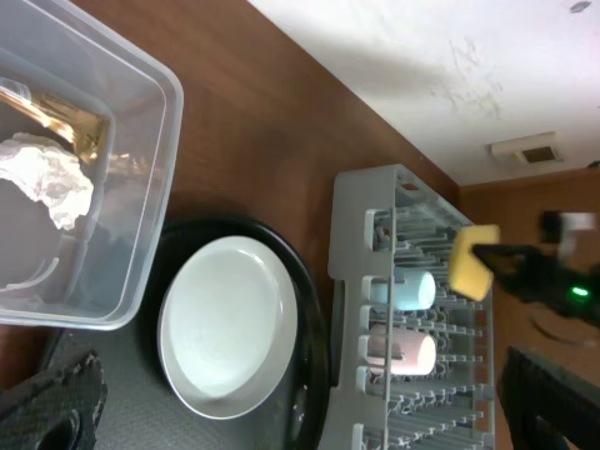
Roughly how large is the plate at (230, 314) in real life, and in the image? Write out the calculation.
True span ≈ 18.6 cm
Edge pixels: (227, 238), (227, 418)
Span in pixels = 418 - 238 = 180 px
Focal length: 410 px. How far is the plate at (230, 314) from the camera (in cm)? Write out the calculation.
Distance from the camera = focal length * true span / span in pixels = 410 * 18.6 / 180 = 42.4 cm
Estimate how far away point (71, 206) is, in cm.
31.1
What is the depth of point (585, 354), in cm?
86.0
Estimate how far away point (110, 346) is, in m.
0.346
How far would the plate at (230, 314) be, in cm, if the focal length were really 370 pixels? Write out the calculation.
Distance from the camera = focal length * true span / span in pixels = 370 * 18.6 / 180 = 38.2 cm
